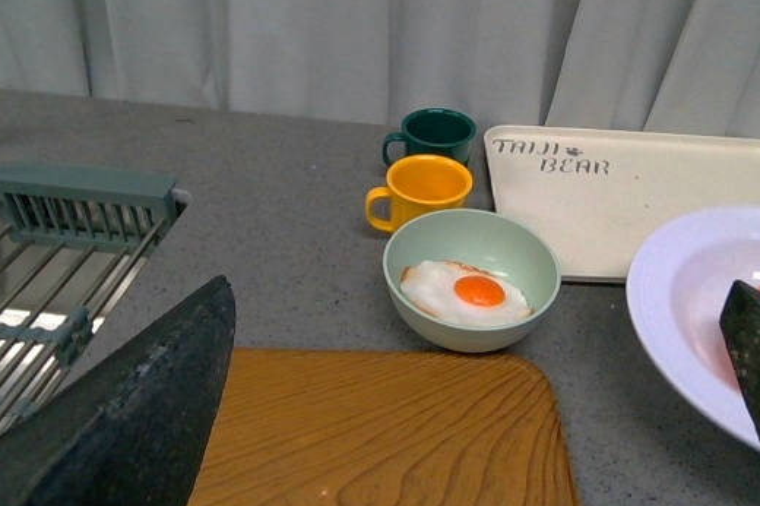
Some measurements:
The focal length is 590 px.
Input: What's the forward offset of the wooden cutting board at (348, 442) from the fingertips along the tool axis? Give it in centimeters.
Output: 15.7 centimeters
Input: Gripper needs to face the wooden cutting board. What's the shift across and up/down? Give it in centimeters.
Output: Left by 5.5 centimeters, then down by 25.0 centimeters
Input: Before grasping the plate at (686, 266), should you move the gripper right?
Output: Yes
